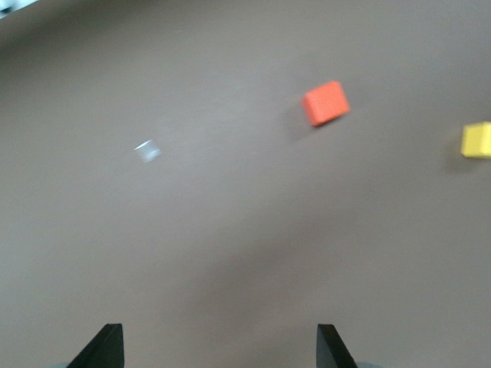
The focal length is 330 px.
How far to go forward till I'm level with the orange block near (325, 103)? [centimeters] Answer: 34.8
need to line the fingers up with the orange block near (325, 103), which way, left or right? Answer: right
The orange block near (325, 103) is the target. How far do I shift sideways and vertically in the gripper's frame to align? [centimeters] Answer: 13.5 to the right and 18.8 up
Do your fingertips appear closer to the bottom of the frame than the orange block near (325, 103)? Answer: yes
